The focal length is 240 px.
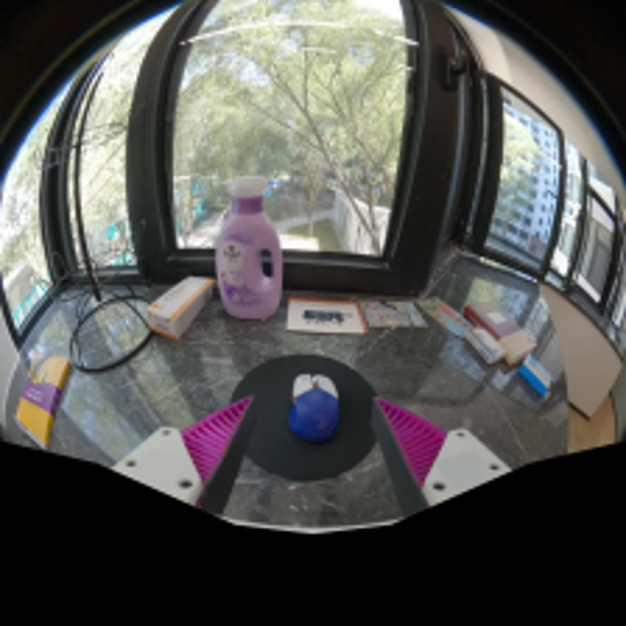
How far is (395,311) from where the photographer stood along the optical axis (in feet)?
1.83

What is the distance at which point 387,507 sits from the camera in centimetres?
21.1

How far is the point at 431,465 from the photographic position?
3.04 inches

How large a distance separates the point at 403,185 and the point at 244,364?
1.564ft

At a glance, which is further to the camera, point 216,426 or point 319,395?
point 319,395

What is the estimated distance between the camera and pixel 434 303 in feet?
2.01

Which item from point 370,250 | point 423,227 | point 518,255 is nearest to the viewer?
point 423,227

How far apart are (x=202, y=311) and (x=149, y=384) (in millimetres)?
212

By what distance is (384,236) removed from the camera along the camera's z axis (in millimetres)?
567

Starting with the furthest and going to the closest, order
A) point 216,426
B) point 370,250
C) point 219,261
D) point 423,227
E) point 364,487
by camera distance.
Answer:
point 370,250 > point 423,227 > point 219,261 > point 364,487 > point 216,426

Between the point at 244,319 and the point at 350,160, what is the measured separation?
41.5 centimetres

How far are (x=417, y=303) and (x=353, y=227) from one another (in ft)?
0.84

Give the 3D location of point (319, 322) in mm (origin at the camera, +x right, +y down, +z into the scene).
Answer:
(13, 21, 496)

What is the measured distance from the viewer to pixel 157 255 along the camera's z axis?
50.3 cm

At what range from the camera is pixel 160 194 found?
417 mm

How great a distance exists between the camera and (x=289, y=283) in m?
0.57

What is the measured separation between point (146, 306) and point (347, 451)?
531mm

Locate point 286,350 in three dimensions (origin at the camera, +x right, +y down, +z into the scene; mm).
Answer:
(-47, 68, 426)

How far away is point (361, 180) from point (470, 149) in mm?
860

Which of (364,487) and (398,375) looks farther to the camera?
(398,375)

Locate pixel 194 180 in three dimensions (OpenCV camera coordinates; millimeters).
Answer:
(-278, -308, 460)

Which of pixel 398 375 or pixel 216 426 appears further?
pixel 398 375

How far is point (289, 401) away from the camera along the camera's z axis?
0.34 metres
